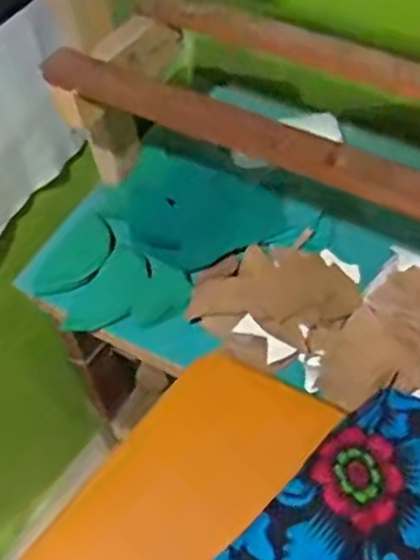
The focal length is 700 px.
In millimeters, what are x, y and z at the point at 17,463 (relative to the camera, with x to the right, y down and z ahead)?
(-333, 318, 1247)

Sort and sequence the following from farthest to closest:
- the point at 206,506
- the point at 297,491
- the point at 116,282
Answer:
the point at 116,282 → the point at 206,506 → the point at 297,491

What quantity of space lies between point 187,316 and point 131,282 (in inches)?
3.96

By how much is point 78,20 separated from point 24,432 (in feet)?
2.45

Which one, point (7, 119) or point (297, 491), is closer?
point (297, 491)

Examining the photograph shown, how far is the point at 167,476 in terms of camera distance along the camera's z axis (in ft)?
2.60

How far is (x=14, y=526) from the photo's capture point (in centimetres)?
125.2

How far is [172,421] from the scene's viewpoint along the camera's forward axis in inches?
31.10

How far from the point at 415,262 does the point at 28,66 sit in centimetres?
52.6

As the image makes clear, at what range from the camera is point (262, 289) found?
820mm

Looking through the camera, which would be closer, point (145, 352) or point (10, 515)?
point (145, 352)

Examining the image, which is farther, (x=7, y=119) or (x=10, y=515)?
(x=10, y=515)

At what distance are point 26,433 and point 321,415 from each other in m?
0.67

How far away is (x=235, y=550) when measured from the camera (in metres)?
0.54

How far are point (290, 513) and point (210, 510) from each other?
0.25 metres

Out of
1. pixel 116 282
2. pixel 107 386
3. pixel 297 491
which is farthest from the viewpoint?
pixel 107 386

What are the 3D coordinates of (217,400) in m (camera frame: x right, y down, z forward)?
(0.009, 0.135, 0.786)

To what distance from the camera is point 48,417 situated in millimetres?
1260

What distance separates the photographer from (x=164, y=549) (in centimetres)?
77.8

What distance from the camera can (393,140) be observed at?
3.297 feet

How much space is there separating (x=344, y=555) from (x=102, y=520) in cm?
32.8

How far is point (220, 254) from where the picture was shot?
0.87 m

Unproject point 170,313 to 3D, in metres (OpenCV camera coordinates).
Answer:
(-0.044, 0.038, 0.803)
